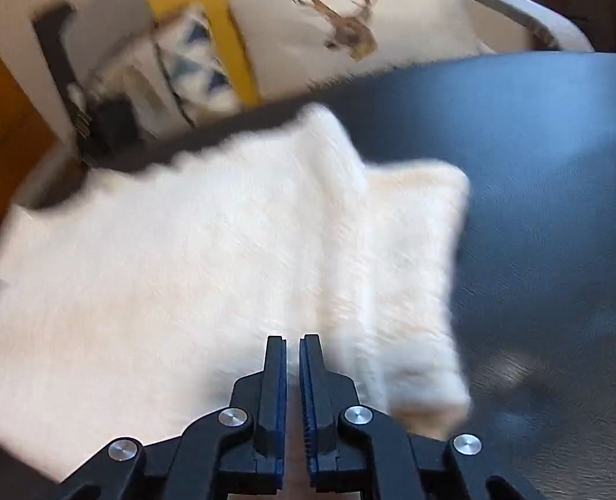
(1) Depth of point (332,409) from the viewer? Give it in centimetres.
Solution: About 8.4 cm from the camera.
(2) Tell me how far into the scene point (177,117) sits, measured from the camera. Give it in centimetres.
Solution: It's 76.8 cm away.
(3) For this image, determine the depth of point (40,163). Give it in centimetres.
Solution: I'd say 120.1 cm.
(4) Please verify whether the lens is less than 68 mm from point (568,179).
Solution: No.
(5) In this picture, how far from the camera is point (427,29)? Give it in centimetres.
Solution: Somewhere near 58.8 cm.
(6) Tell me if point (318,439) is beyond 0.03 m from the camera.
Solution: Yes.
